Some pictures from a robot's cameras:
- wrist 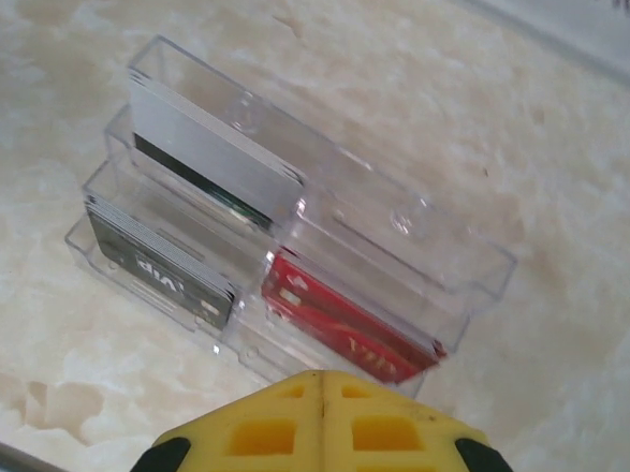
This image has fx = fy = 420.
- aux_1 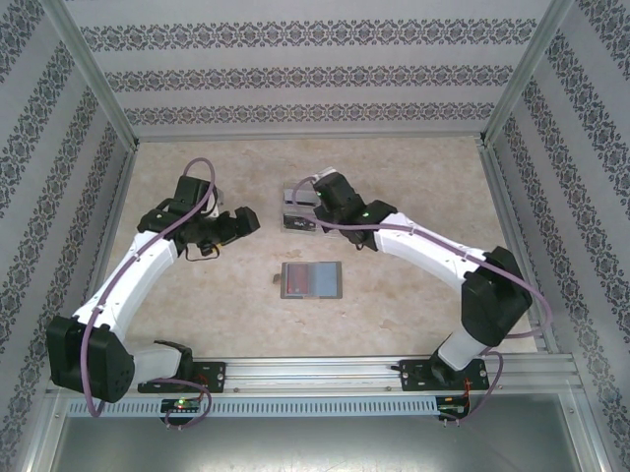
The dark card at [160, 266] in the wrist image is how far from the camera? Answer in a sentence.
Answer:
The distance between the camera and the dark card at [160, 266] in the wrist image comes out to 22.1 cm.
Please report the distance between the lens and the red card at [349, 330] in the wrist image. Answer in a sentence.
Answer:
The distance between the lens and the red card at [349, 330] in the wrist image is 21.1 cm.
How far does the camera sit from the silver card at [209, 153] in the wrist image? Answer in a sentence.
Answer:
The image puts the silver card at [209, 153] in the wrist image at a depth of 19.6 cm.
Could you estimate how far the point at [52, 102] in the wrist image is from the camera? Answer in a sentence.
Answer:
The point at [52, 102] in the wrist image appears at a camera distance of 28.3 cm.
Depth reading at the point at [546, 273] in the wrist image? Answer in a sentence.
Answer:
Along the camera's viewing axis, the point at [546, 273] in the wrist image is 30.7 cm out.
